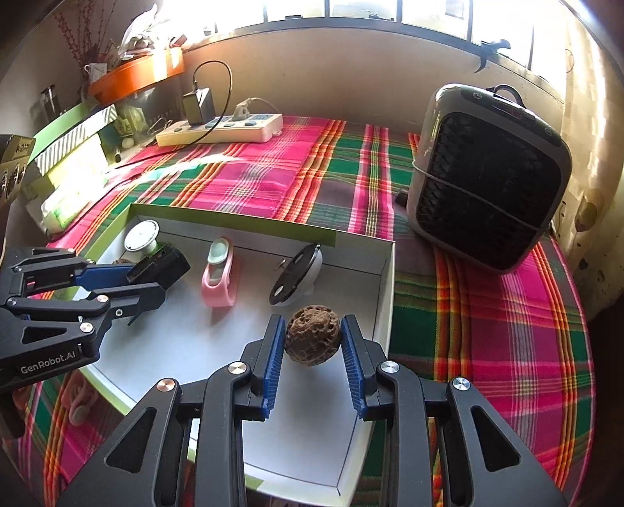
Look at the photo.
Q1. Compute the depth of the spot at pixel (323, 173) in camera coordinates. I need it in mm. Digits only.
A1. 258

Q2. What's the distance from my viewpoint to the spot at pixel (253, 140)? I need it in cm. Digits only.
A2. 32

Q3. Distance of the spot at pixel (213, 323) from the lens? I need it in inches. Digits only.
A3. 6

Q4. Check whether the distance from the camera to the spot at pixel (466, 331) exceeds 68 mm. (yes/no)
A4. Yes.

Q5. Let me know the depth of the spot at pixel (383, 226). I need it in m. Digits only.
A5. 0.20

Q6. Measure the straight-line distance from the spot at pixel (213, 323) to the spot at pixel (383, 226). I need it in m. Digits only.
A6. 0.16

